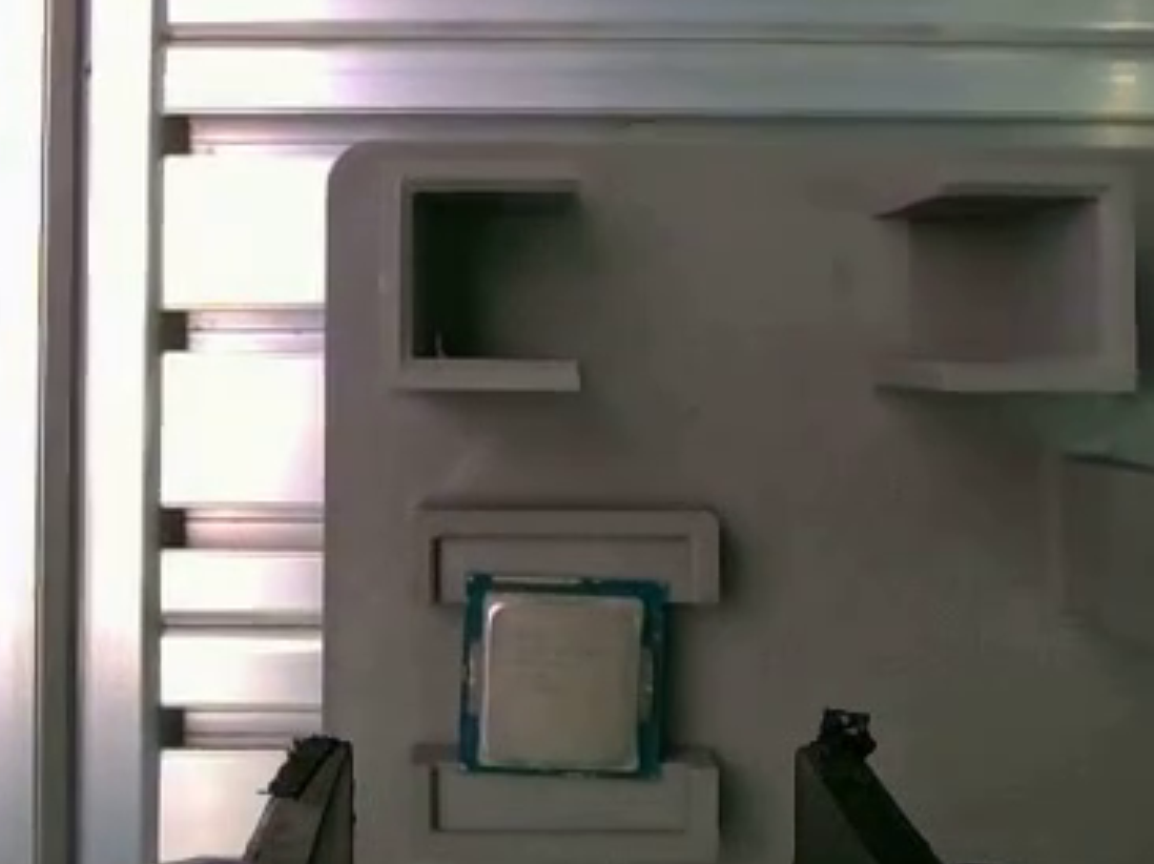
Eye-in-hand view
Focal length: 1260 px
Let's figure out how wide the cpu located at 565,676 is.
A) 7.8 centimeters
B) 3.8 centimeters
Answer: B
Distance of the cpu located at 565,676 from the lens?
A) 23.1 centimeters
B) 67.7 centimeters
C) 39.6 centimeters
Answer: A
